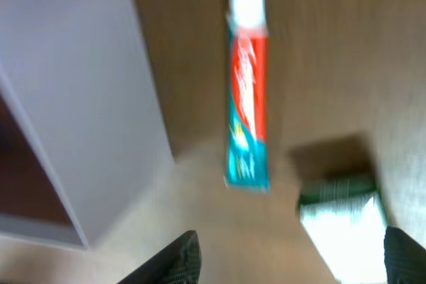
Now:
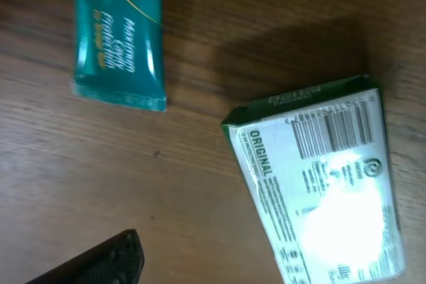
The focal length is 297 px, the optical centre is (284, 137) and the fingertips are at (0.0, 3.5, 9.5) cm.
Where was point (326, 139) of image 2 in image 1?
[351, 213]
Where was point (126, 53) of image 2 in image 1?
[251, 170]
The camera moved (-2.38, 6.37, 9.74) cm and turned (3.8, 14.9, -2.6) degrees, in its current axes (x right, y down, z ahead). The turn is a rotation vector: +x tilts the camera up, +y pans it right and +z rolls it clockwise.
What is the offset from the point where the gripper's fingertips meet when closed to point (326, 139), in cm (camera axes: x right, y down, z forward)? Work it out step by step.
Match in image 1: (351, 213)
Lens distortion: small
With the camera's turn undone = (351, 213) rotated by (-3.8, -14.9, 2.6) degrees = (269, 234)
Shift in y = 234 - 139 = 95 px
Pixels from centre = 234 - 137 = 97 px
Depth = (focal length · move down - pixels from centre · move ahead) / shift = (297 · 6.37 - 97 · 9.74) / 95 = (1891.89 - 944.78) / 95 = 947.11 / 95 = 10.0 cm
Right of the camera = (x - centre x) · depth / focal length = (326 - 284) · 10.0 / 297 = 1.4 cm
Down from the camera = (y - centre y) · depth / focal length = (139 - 137) · 10.0 / 297 = 0.1 cm
From the fingertips = (right, down, depth) - fingertips = (1.4, 0.1, 10.0) - (0.0, 3.5, 9.5) = (1.4, -3.4, 0.5) cm
Between the fingers? no
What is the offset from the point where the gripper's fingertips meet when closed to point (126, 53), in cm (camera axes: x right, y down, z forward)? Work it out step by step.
Match in image 1: (251, 170)
Lens distortion: small
With the camera's turn undone = (251, 170) rotated by (-3.8, -14.9, 2.6) degrees = (166, 190)
Shift in y = 190 - 53 = 137 px
Pixels from centre = 190 - 137 = 53 px
Depth = (focal length · move down - pixels from centre · move ahead) / shift = (297 · 6.37 - 53 · 9.74) / 137 = (1891.89 - 516.22) / 137 = 1375.67 / 137 = 10.0 cm
Right of the camera = (x - centre x) · depth / focal length = (126 - 284) · 10.0 / 297 = -5.3 cm
Down from the camera = (y - centre y) · depth / focal length = (53 - 137) · 10.0 / 297 = -2.8 cm
From the fingertips = (right, down, depth) - fingertips = (-5.3, -2.8, 10.0) - (0.0, 3.5, 9.5) = (-5.3, -6.3, 0.5) cm
Between the fingers? no
